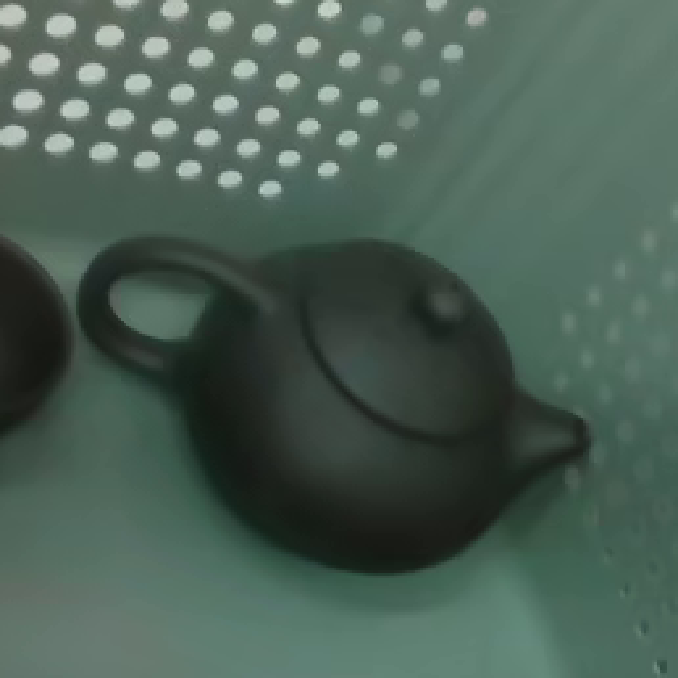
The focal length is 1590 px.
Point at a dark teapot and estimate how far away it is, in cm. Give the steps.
Position in the image: (366, 434)
Edge pixels: (229, 255), (470, 543)
Span in pixels = sqrt((470 - 229)^2 + (543 - 255)^2) = 376 px
Real span: about 8.4 cm
Depth = focal length * real span / span in pixels = 1590 * 8.4 / 376 = 35.5 cm
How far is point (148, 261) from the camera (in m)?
0.360
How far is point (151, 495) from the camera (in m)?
0.355
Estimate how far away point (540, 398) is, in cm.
39.0
